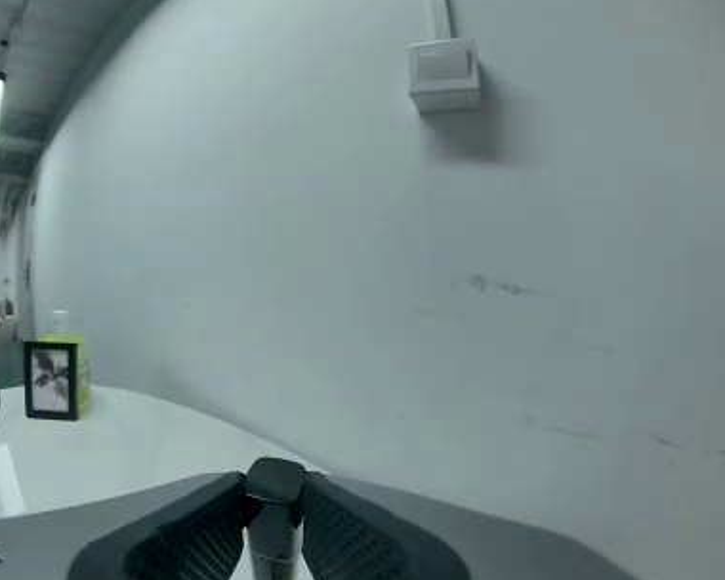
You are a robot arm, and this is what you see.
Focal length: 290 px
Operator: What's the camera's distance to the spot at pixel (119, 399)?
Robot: approx. 18.5 inches
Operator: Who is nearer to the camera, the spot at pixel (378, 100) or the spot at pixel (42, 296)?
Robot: the spot at pixel (378, 100)
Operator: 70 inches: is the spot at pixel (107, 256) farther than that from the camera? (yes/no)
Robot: no
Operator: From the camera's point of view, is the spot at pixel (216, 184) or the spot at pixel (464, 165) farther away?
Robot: the spot at pixel (216, 184)
